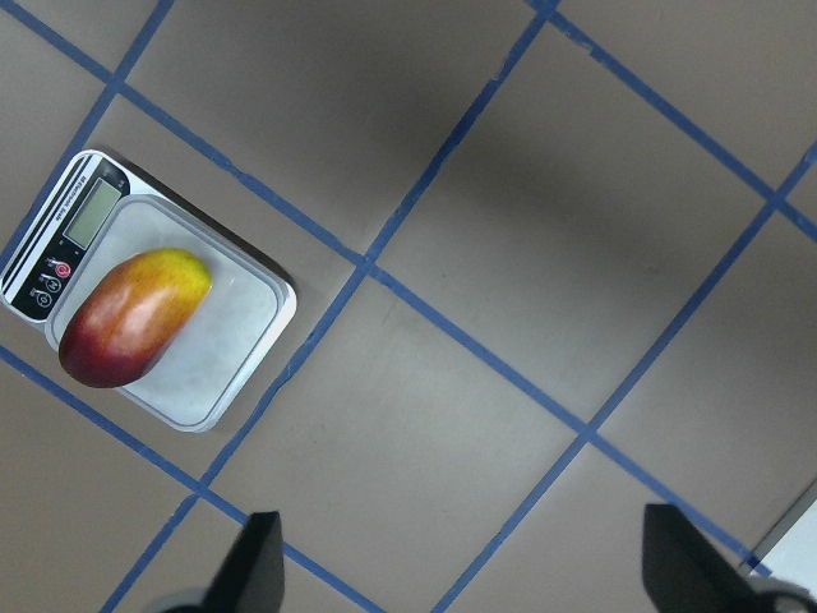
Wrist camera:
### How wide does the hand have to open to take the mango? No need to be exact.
Probably around 62 millimetres.

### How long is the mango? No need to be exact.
Around 116 millimetres, longest side.

